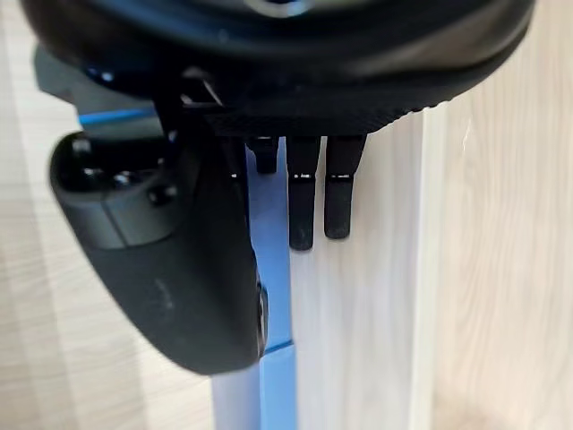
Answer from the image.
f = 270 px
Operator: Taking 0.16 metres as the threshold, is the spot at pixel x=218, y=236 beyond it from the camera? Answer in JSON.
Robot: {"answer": false}
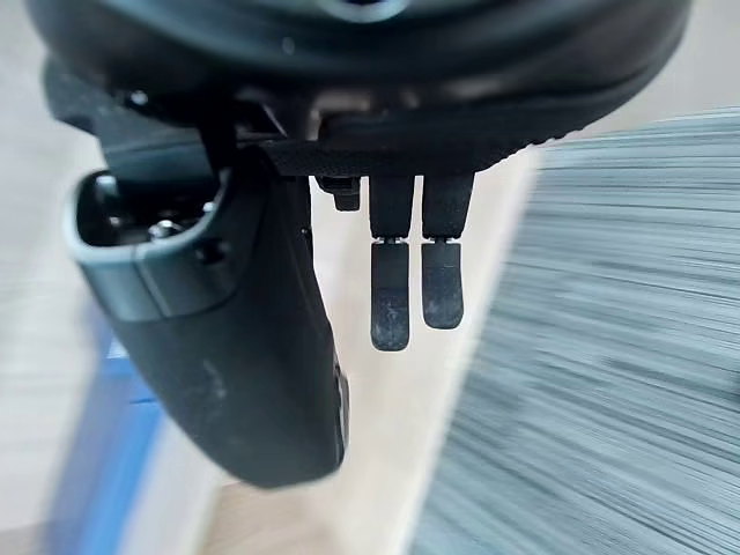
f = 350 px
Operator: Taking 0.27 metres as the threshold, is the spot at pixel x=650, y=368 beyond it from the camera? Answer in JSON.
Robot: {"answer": true}
